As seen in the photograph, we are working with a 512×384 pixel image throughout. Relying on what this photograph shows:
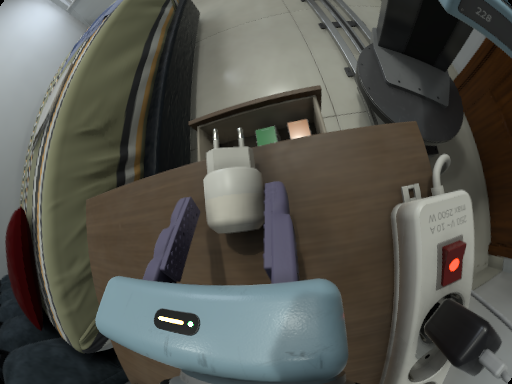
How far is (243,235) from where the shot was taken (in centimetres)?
14.7

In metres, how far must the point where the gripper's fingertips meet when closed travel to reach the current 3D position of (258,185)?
0.007

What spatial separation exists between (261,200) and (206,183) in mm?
37

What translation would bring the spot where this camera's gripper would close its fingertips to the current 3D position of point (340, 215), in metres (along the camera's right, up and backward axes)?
(0.054, -0.016, -0.009)

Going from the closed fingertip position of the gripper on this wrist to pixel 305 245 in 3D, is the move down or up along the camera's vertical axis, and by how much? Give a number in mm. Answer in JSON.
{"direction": "down", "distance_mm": 38}

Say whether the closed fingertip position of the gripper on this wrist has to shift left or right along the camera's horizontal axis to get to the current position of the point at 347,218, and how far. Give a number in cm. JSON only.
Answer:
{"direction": "right", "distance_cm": 5.9}

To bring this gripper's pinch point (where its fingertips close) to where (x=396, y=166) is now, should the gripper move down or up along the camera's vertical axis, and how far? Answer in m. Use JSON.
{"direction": "up", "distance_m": 0.020}

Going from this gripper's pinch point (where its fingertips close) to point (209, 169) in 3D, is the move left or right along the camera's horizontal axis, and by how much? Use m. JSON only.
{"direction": "left", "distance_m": 0.039}

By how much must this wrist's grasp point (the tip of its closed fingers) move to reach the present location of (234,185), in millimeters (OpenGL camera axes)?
(-19, 4, 7)

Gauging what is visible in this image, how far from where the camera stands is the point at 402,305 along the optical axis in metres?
0.087

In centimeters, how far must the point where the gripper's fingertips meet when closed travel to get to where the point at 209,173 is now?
3.9

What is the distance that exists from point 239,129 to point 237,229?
0.075m

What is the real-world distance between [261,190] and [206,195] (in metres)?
0.036

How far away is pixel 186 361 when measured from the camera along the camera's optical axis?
0.039 m

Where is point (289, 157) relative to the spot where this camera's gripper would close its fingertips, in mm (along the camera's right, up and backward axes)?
(19, 27, -25)

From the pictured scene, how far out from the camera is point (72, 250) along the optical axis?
0.296 m

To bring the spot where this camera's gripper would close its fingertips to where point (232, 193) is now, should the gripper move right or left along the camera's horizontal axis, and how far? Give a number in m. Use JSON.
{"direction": "left", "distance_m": 0.020}

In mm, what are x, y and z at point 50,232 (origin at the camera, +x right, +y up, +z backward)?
(-483, -95, -252)

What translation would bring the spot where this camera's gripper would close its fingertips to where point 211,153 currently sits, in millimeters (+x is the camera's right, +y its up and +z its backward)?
(-38, 27, -9)

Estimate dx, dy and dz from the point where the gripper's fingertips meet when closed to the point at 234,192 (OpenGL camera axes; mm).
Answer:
(-19, 0, 8)
